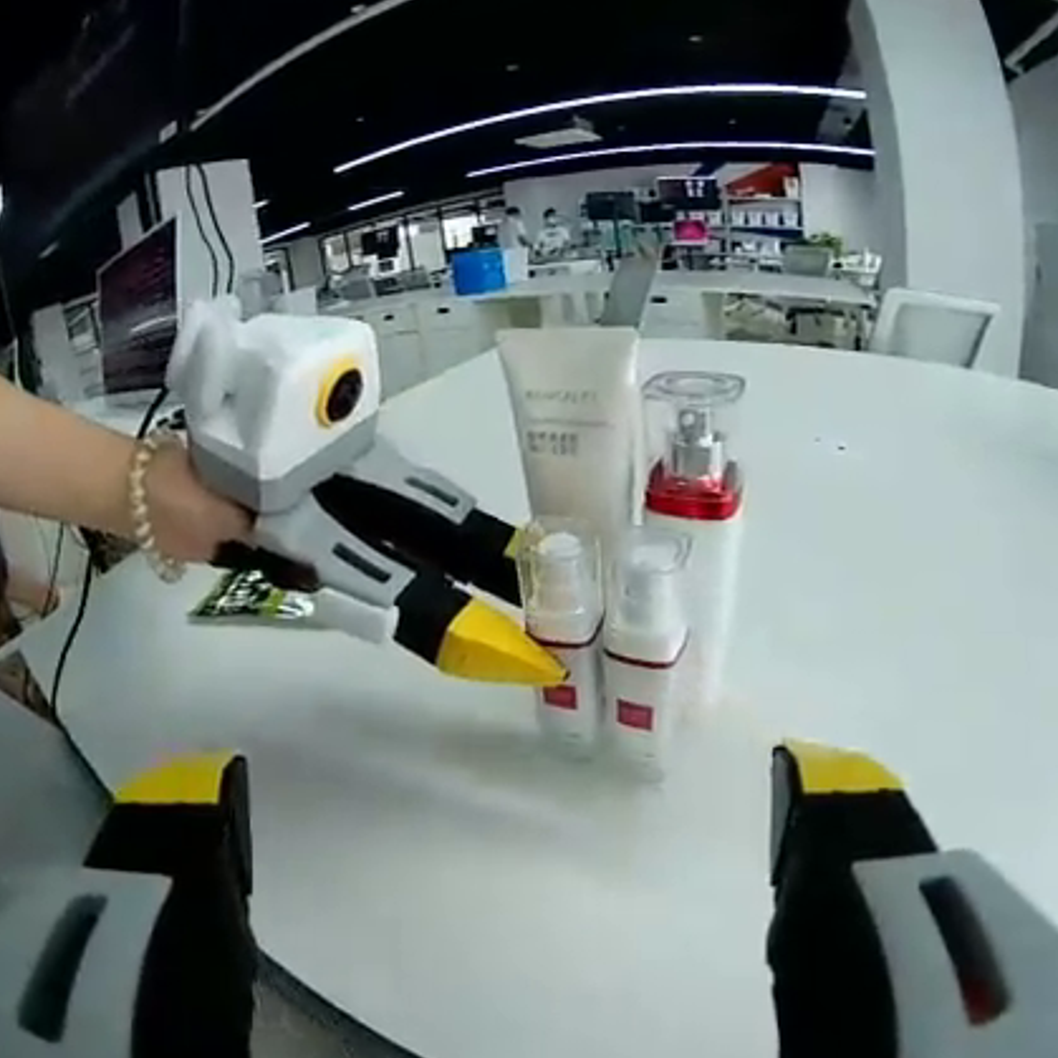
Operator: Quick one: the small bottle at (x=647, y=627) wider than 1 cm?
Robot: Yes
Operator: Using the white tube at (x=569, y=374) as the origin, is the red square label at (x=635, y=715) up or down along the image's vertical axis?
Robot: down
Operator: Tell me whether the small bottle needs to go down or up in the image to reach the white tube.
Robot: up
